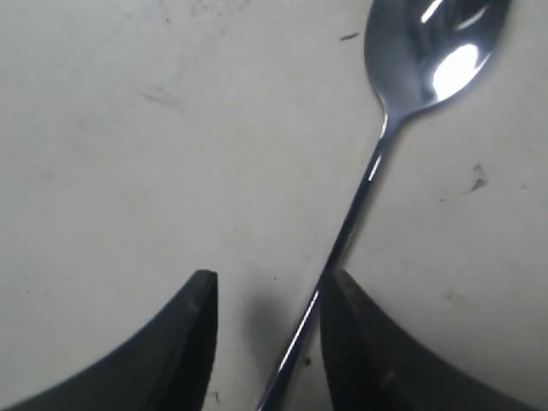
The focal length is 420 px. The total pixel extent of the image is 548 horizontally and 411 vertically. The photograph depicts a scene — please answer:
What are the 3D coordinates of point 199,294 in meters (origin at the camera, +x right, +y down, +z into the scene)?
(-0.017, 0.025, 0.099)

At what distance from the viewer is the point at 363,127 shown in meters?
0.122

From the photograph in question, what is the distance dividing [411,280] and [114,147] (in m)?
0.097

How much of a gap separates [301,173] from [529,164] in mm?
64

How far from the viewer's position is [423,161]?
0.401 feet

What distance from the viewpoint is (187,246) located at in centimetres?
13.1

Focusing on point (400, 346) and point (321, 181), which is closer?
point (400, 346)

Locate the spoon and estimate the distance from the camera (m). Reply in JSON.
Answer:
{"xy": [428, 60], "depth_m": 0.117}

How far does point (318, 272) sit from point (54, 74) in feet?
0.323

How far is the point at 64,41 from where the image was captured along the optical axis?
12.3cm

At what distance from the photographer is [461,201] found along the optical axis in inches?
4.84

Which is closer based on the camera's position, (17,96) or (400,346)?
(400,346)

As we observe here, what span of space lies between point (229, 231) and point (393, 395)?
0.076 m

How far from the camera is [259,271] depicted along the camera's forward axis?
132mm

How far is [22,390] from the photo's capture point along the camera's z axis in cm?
14.4

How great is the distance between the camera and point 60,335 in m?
0.139

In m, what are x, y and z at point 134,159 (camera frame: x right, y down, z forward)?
(-0.041, -0.009, 0.127)
